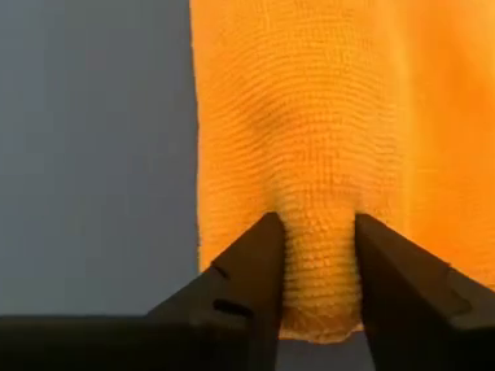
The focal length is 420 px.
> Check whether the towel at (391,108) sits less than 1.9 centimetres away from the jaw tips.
No.
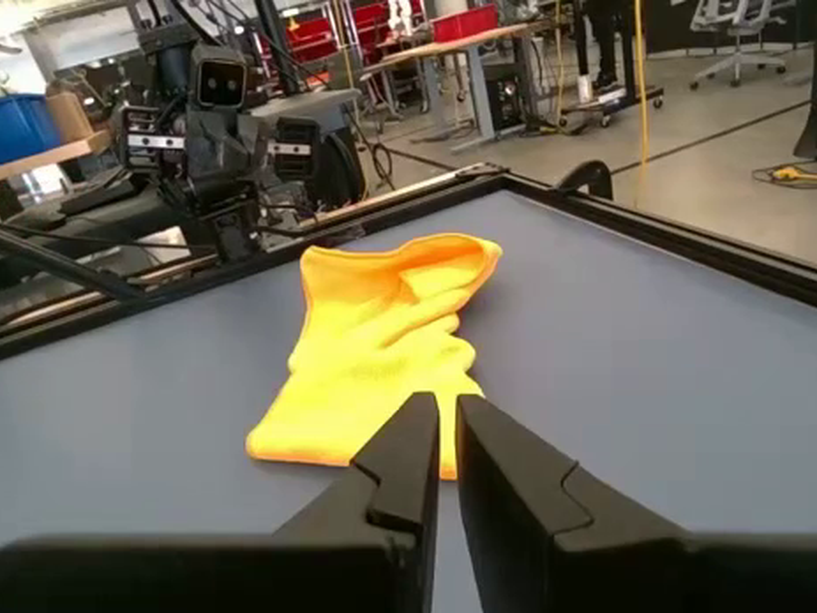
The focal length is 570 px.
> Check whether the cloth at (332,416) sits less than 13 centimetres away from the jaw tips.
No.
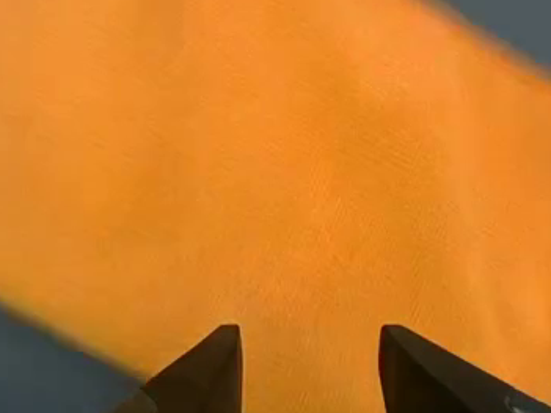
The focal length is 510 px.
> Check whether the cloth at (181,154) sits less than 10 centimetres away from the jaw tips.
Yes.
